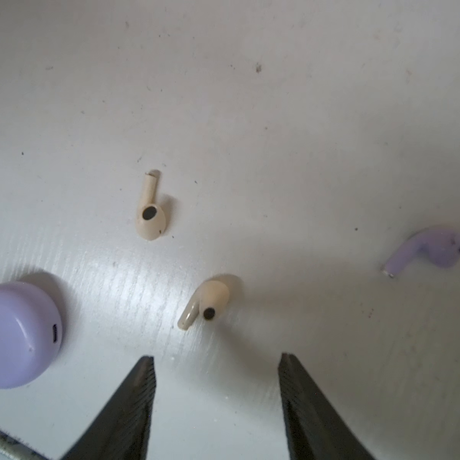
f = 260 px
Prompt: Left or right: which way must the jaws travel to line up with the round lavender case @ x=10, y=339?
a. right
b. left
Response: b

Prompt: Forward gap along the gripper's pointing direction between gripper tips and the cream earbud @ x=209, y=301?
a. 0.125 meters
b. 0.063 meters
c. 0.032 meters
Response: c

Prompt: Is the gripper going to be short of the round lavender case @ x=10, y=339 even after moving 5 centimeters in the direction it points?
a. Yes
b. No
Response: b

